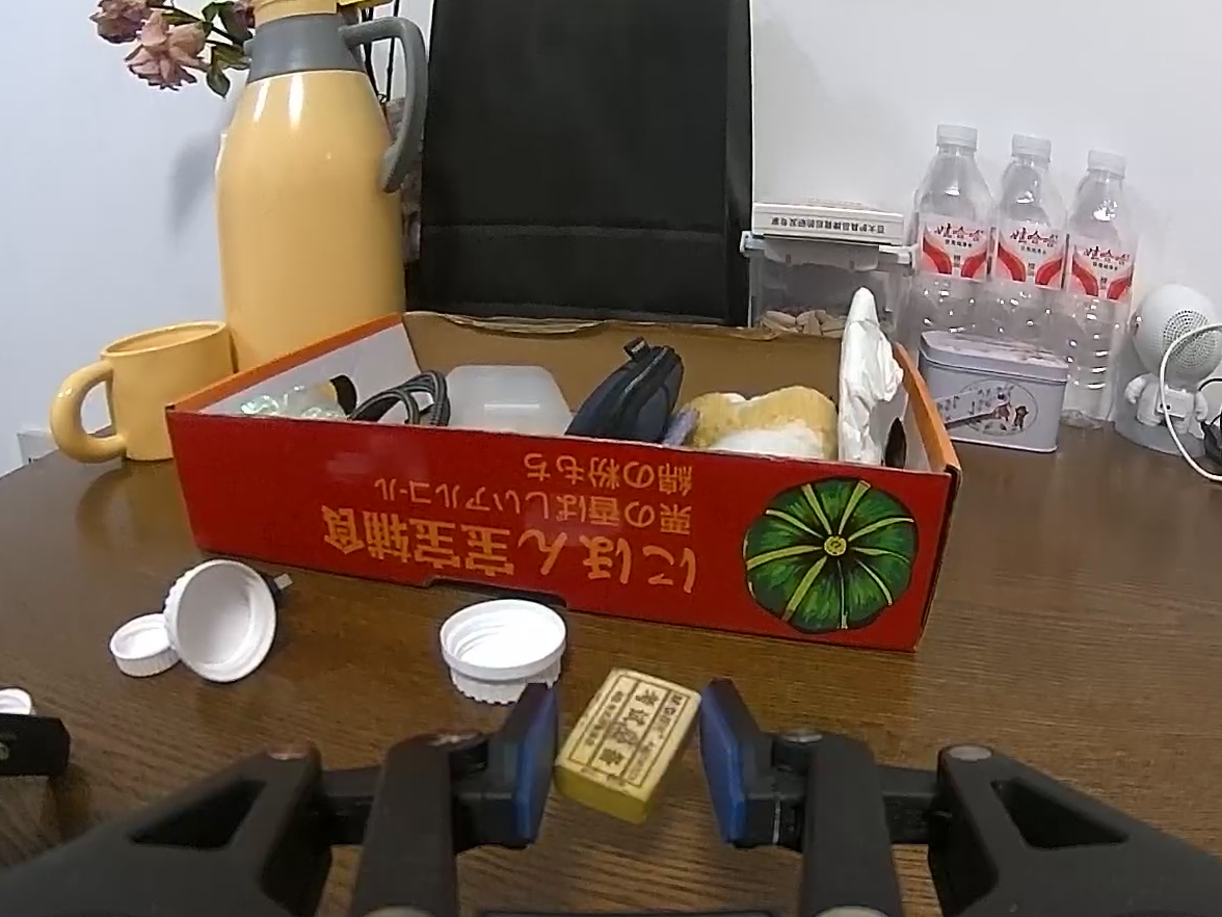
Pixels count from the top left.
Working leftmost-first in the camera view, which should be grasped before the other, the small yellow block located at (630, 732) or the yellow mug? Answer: the yellow mug
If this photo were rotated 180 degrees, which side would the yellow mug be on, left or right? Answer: right
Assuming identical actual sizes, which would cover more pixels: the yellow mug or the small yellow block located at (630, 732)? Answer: the small yellow block
